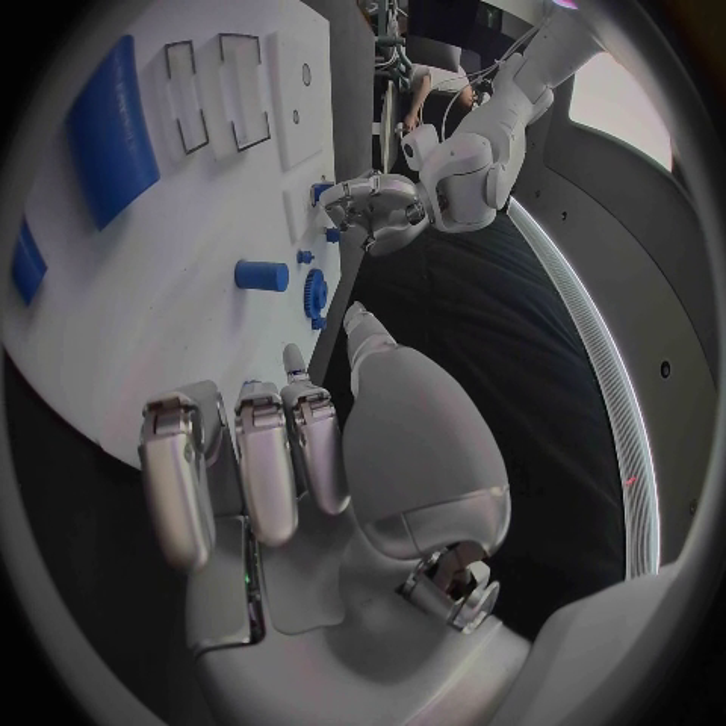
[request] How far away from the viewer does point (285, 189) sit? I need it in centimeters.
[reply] roughly 17.2 centimeters
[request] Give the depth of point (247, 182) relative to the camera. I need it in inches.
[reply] roughly 4.6 inches
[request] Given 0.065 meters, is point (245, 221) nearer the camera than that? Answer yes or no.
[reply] no
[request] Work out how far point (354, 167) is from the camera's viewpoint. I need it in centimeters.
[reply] roughly 40.3 centimeters
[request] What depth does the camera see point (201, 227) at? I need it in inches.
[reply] roughly 3.5 inches
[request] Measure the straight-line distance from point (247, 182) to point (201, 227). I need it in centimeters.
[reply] roughly 5.5 centimeters
